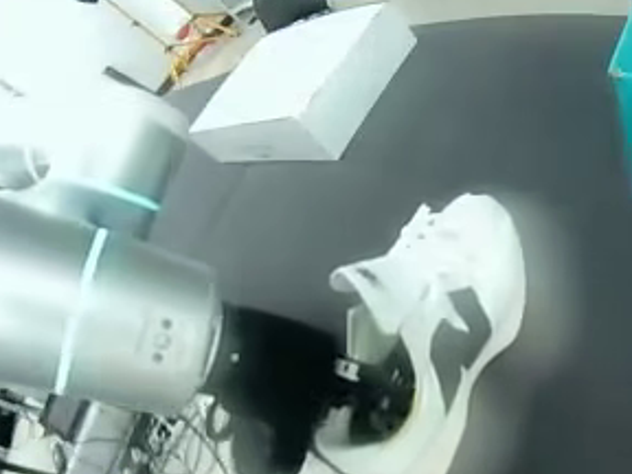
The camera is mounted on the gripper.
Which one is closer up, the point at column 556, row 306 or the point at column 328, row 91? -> I'd say the point at column 556, row 306.
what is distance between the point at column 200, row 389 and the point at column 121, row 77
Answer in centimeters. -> Straight line: 523.7 cm.
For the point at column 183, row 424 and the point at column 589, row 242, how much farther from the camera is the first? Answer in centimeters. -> Something like 143.4 cm.
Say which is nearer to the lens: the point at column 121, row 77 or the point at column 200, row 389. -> The point at column 200, row 389 is nearer the lens.
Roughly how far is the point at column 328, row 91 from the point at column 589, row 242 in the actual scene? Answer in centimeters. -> approx 42.3 cm
